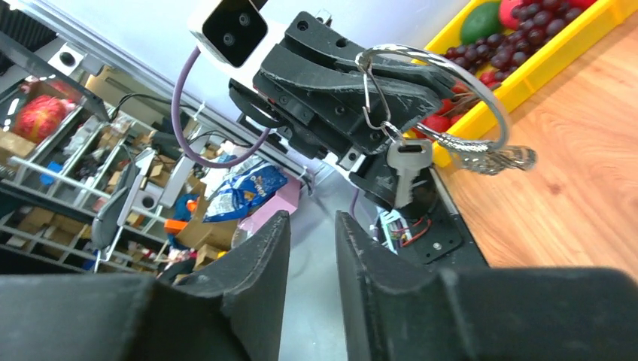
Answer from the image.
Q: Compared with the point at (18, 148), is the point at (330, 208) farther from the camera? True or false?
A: False.
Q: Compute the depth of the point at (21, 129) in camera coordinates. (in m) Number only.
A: 3.581
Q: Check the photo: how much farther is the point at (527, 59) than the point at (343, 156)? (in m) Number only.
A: 0.229
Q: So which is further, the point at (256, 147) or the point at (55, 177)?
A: point at (55, 177)
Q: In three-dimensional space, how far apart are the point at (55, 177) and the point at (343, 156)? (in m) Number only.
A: 4.528
